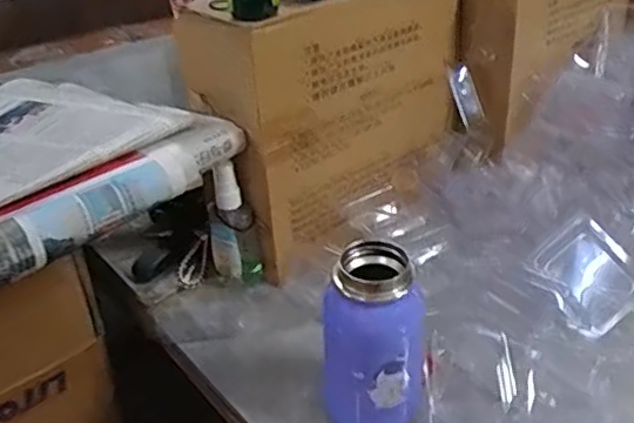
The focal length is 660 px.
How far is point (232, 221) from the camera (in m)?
0.607
